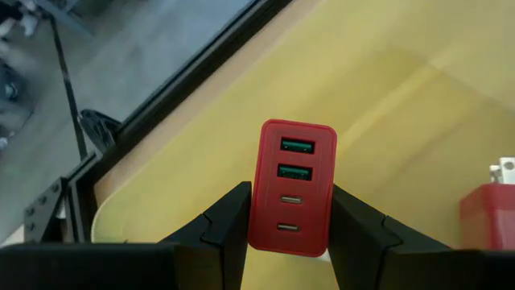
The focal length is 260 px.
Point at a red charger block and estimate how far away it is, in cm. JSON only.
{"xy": [292, 196], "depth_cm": 9.0}
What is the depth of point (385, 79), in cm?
19.1
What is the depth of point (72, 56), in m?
2.471
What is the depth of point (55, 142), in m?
2.012
